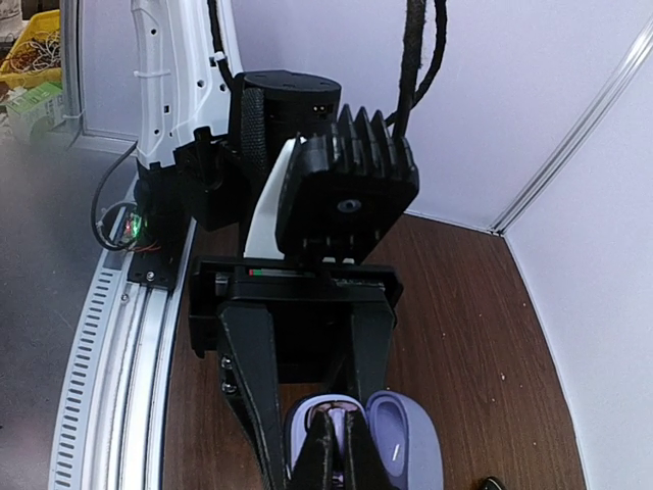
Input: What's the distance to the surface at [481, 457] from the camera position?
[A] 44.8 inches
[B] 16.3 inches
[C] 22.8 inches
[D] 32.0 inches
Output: [B]
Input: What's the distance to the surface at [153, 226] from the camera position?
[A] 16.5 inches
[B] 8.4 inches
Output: [A]
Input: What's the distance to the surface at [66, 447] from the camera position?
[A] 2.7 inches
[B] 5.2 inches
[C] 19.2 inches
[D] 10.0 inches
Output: [D]
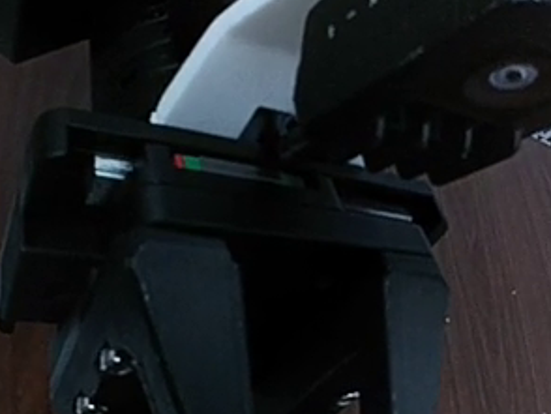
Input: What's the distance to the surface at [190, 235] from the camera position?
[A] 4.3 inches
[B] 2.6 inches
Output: [A]
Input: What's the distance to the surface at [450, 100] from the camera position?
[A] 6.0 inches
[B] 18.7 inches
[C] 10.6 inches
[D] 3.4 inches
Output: [D]
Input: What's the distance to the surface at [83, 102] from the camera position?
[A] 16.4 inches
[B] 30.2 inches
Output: [A]
